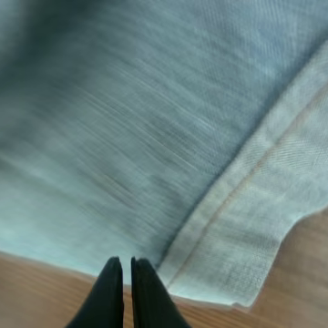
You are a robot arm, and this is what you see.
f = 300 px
Seen from the camera, the shorts near (72, 118) lies at a depth of 11.9 centimeters.
Comparing how far point (249, 111) and point (56, 225) are from the camera, the nearer is point (249, 111).
Out of point (0, 273) and point (221, 288), the one further from the camera is point (0, 273).
The distance from the camera to point (158, 129) is 11.0 centimeters.
Point (251, 206) has a depth from the camera of 11.3 centimeters.
The real-world distance between point (251, 206) and the shorts near (72, 118) is approximately 7.8 centimeters.
The z-distance from the camera to point (38, 199) is 15.0 centimeters.
